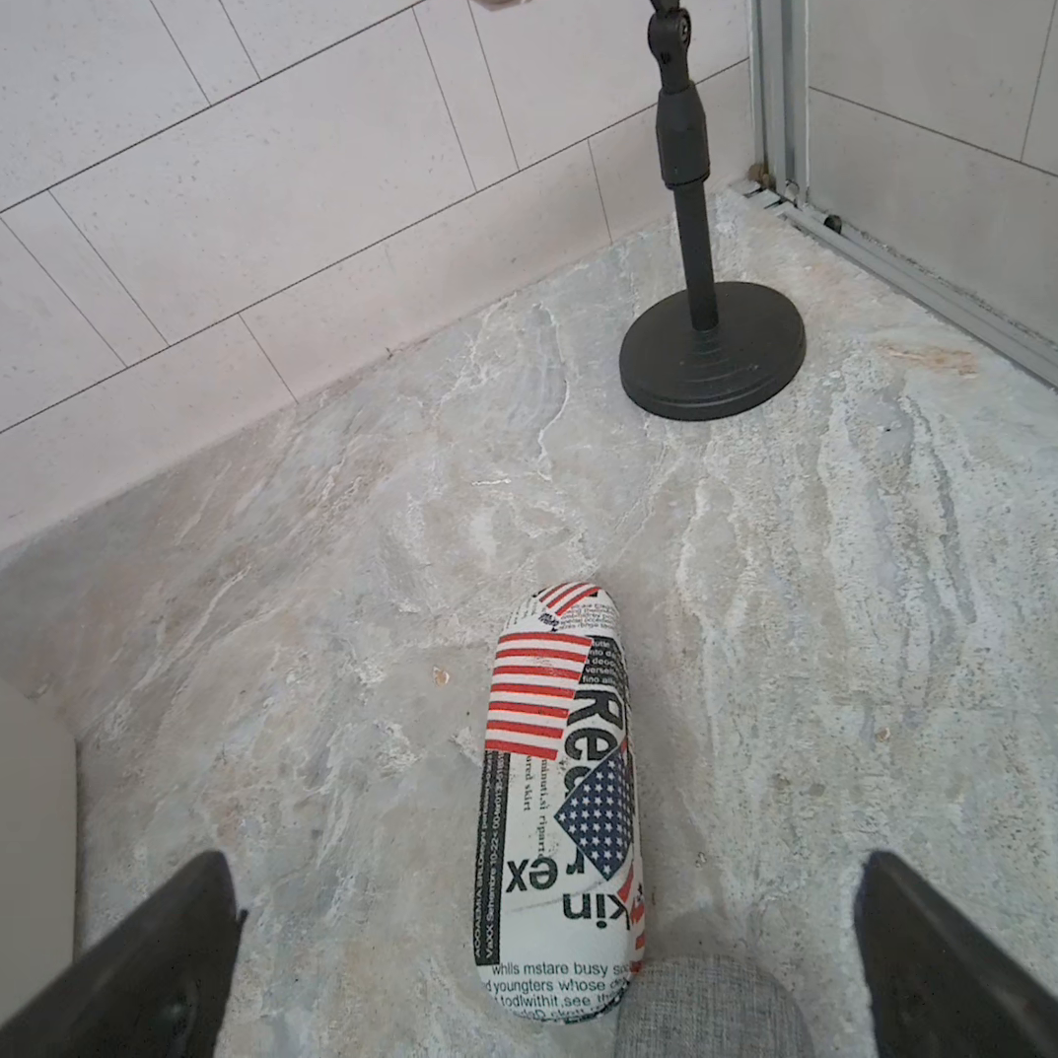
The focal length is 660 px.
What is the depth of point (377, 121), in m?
0.483
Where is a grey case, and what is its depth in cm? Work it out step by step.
Pixel: (706, 1012)
Edges: (621, 1006), (798, 1006)
Size in pixels = 798 − 621 = 177 px
True size ≈ 5.4 cm
Distance from the camera = focal length × true size / size in pixels = 660 × 5.4 / 177 = 20.1 cm
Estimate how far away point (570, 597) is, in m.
0.307
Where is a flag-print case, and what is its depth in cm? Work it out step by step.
Pixel: (563, 795)
Edges: (479, 802), (636, 802)
Size in pixels = 636 − 479 = 157 px
True size ≈ 6.1 cm
Distance from the camera = focal length × true size / size in pixels = 660 × 6.1 / 157 = 25.6 cm
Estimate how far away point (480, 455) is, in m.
0.443
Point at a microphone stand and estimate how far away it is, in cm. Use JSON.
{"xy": [709, 357], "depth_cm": 40.1}
